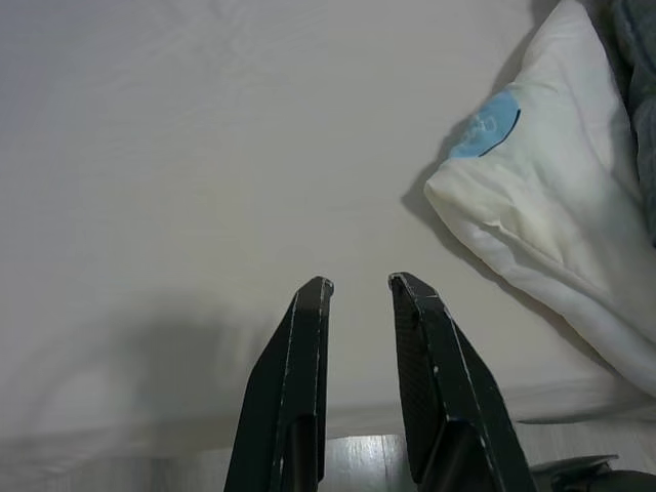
> How much distance separates the camera from pixel (x=224, y=180) in inches? Number only.
14.3
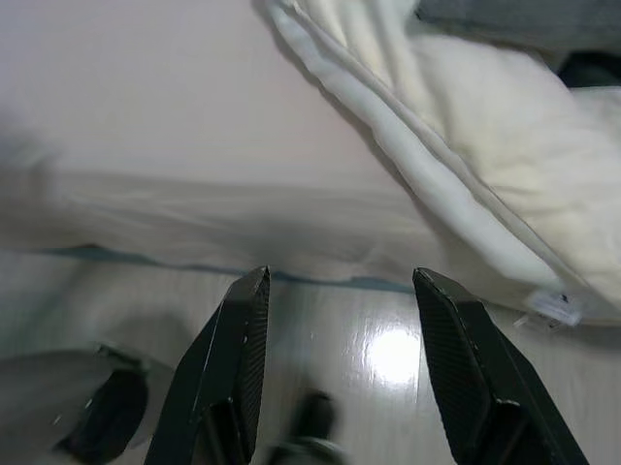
> How much distance separates the camera from pixel (x=173, y=93) in inches? Number only.
14.3
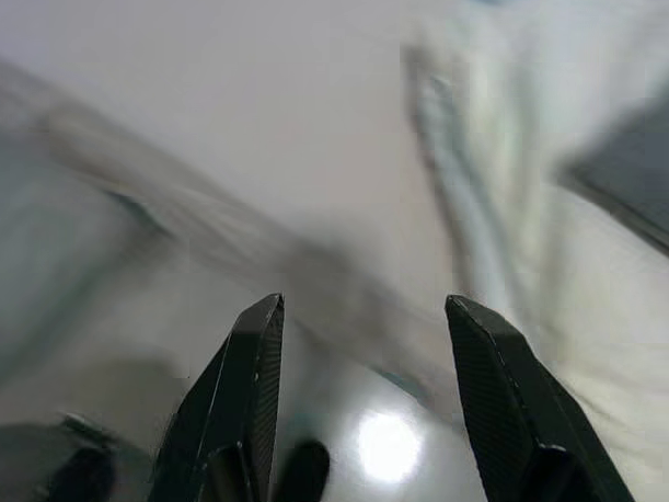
> How much distance separates the camera from pixel (x=381, y=206) in inches? Number only.
12.3
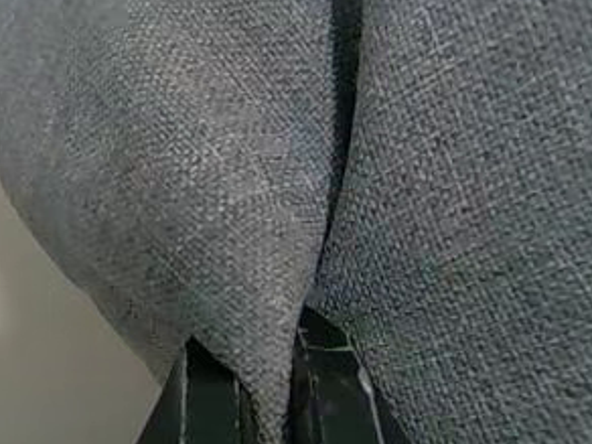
> How much distance separates the camera from pixel (x=209, y=161) in inches? Number only.
4.0
